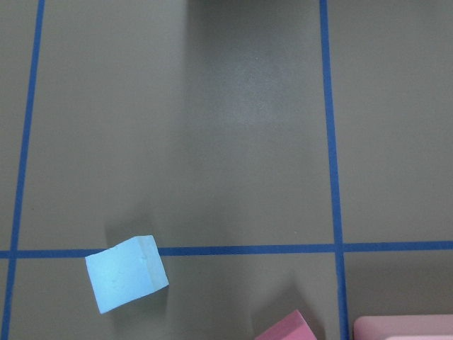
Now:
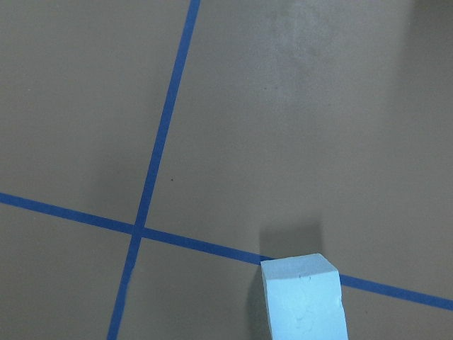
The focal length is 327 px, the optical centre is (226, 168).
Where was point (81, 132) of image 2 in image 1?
out of view
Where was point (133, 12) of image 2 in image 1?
out of view
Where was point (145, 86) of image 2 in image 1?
out of view
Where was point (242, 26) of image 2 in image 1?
[16, 54]
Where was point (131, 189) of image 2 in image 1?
out of view
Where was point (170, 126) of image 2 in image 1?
out of view
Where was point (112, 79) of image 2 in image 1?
out of view
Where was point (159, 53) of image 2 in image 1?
out of view
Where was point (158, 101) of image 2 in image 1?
out of view
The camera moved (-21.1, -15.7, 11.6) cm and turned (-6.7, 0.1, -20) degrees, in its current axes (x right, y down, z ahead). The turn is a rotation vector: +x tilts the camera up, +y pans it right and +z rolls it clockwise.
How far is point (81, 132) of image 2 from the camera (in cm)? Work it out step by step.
In image 1: out of view, so can't triangulate
Estimated depth ≈ 28.0 cm
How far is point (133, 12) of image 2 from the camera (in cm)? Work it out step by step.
In image 1: out of view, so can't triangulate
Estimated depth ≈ 28.2 cm
